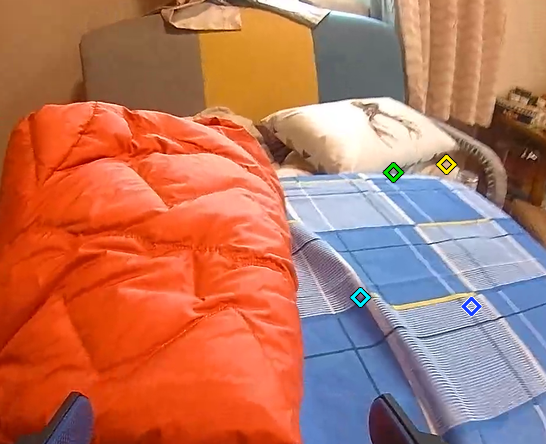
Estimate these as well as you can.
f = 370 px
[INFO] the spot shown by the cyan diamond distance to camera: 0.36 metres
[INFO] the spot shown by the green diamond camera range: 0.92 metres
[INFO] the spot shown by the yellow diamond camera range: 1.07 metres
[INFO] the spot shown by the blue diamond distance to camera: 0.37 metres
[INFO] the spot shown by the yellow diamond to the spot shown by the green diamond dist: 0.29 metres
